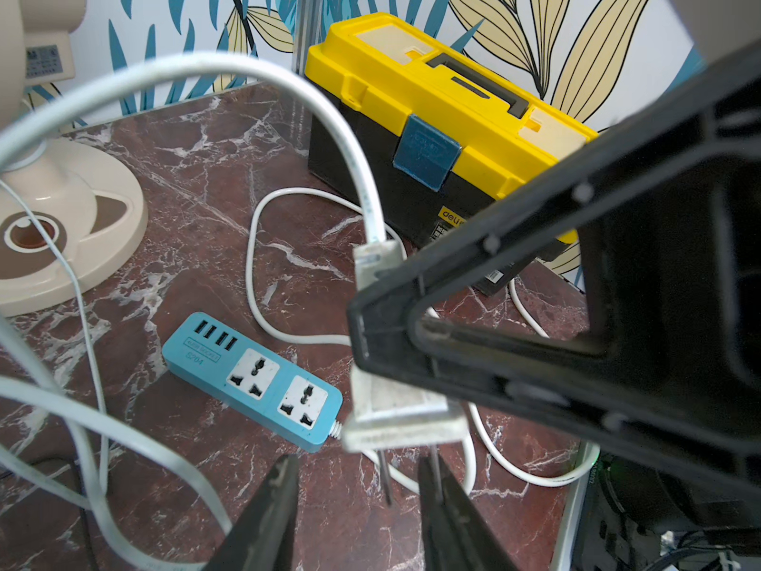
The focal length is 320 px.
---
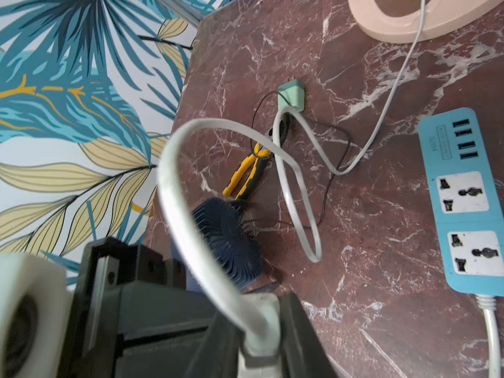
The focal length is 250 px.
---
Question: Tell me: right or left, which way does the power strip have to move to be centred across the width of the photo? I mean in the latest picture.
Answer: left

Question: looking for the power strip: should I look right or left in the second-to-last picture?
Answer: left

